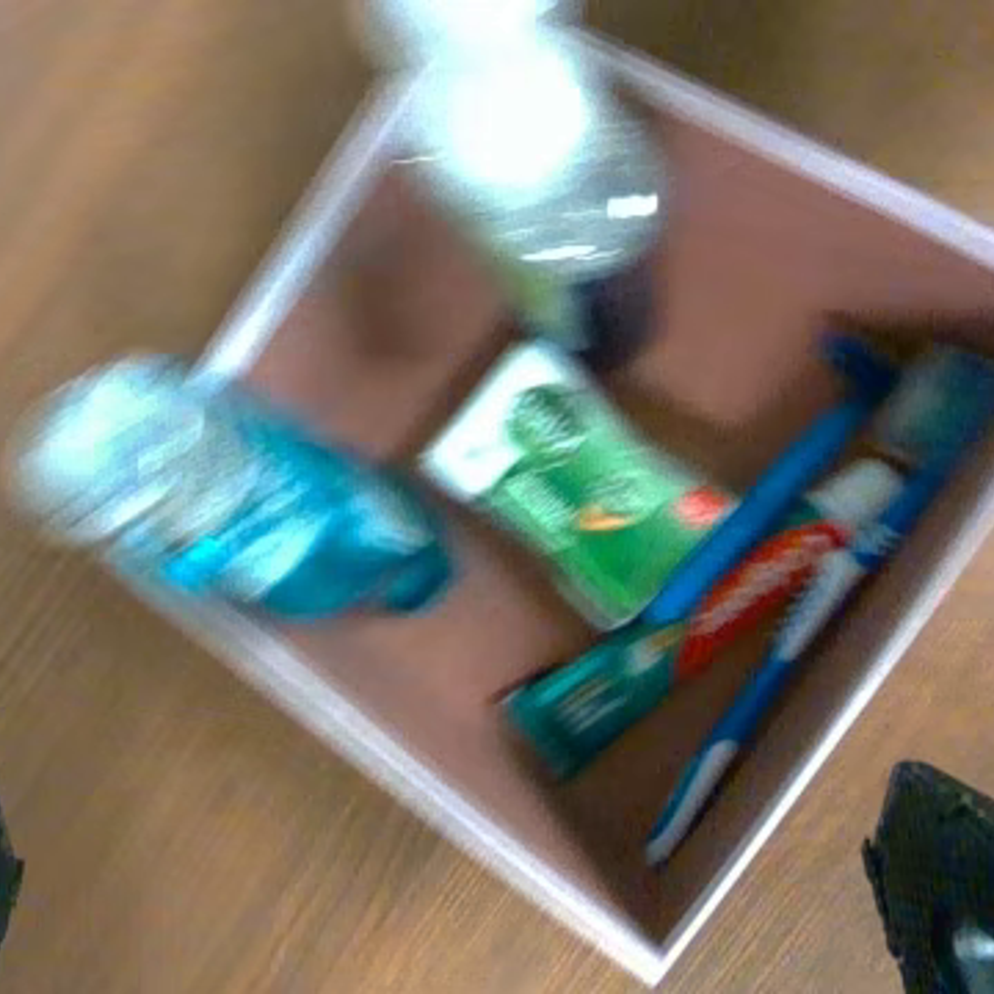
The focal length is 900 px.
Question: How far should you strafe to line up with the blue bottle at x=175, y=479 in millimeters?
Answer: 51mm left, more or less.

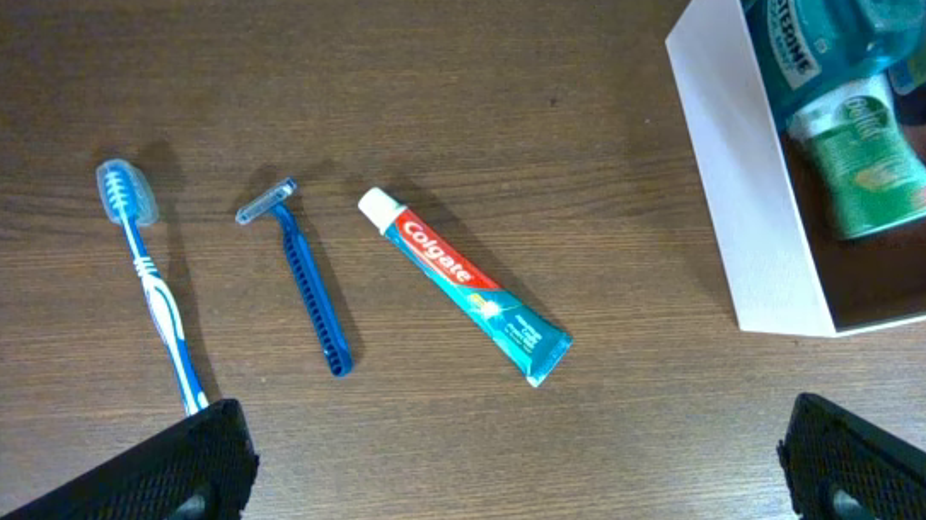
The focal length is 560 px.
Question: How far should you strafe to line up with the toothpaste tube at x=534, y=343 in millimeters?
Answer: 7mm right, more or less.

